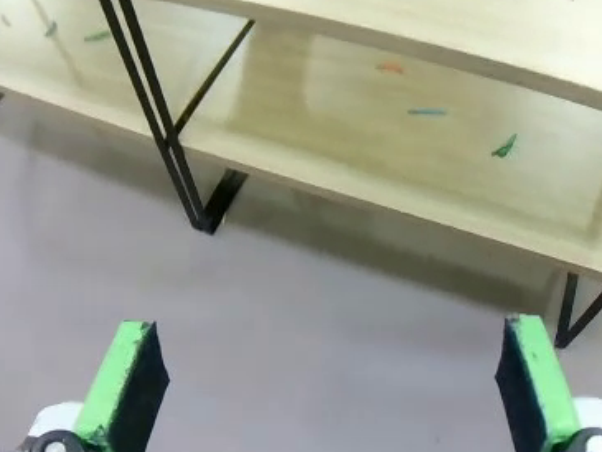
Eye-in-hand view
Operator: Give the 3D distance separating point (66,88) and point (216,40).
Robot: 0.16 m
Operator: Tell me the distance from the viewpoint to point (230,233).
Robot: 0.66 m
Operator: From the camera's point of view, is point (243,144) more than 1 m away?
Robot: Nope
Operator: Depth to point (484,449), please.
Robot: 0.52 m
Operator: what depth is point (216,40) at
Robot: 0.59 m
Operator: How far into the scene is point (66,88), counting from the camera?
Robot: 0.57 m
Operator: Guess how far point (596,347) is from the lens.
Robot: 0.56 m
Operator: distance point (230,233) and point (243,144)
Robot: 0.16 m
